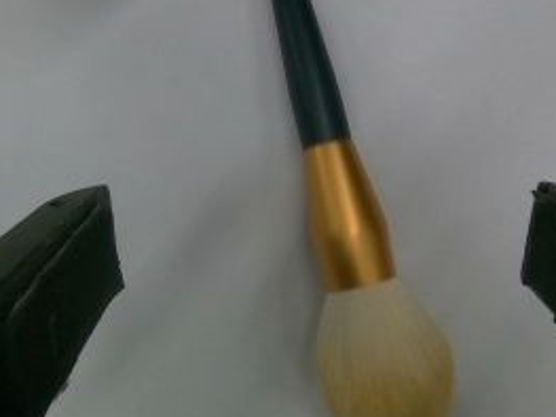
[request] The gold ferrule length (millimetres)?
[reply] 45mm
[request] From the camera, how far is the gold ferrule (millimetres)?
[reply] 139mm
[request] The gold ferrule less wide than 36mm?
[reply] Yes
